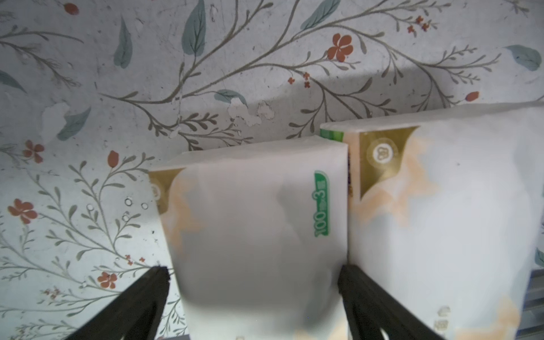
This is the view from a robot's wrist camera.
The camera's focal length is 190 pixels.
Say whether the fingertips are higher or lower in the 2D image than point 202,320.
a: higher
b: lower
a
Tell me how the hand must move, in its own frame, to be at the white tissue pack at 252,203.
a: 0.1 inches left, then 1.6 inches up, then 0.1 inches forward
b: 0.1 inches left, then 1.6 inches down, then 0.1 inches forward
a
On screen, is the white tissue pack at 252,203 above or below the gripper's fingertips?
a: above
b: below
a
